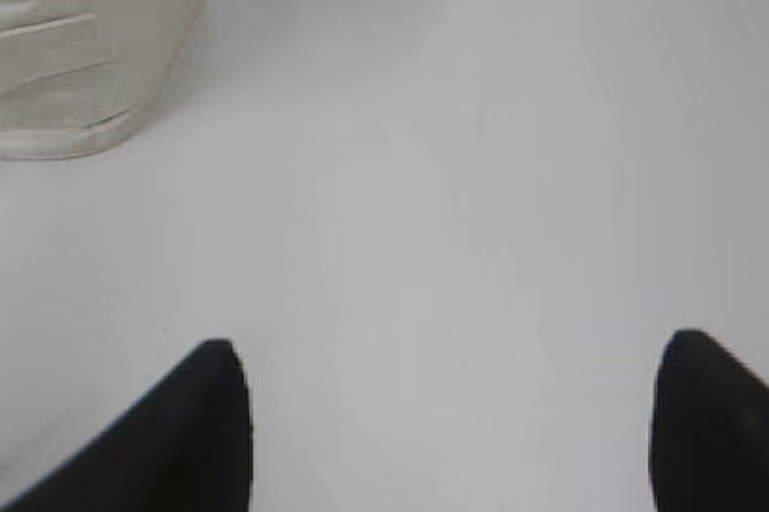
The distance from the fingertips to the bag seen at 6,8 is 30.1 cm.
